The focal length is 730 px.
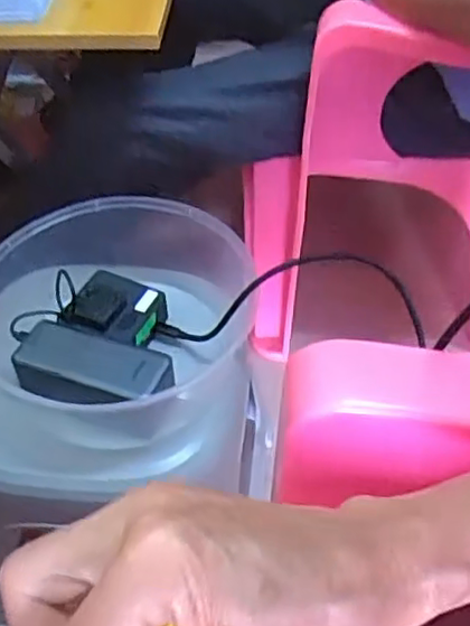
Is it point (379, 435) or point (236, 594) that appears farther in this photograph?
point (379, 435)

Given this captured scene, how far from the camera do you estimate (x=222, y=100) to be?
0.756 m

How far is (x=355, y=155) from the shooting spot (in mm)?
822

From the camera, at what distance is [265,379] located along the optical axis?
1.042 meters

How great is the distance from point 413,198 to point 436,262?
0.131m

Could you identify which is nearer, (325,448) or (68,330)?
(325,448)

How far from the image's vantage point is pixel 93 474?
58.5cm

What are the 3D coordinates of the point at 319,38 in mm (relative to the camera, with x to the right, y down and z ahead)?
(78, -253, 667)

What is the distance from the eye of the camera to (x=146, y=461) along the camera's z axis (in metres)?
0.591

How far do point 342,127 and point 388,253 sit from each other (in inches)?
13.88

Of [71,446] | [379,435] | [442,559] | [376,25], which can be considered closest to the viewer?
[442,559]

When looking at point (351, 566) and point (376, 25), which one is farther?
point (376, 25)

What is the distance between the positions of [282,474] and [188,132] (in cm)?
48.6

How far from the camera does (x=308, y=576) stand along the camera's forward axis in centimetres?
20.3

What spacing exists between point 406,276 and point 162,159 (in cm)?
46.3

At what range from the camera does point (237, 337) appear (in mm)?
607

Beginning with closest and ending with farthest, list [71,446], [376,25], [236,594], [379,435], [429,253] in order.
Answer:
[236,594] < [379,435] < [71,446] < [376,25] < [429,253]

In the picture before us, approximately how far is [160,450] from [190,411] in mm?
43

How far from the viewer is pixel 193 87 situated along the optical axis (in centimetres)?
76.7

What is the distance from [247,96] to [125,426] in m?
0.367

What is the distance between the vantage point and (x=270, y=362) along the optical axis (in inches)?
40.71

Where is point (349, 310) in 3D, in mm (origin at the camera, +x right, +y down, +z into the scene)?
(165, -3, 1060)

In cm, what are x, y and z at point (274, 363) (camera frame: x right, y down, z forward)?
(5.6, 7.1, 103.4)
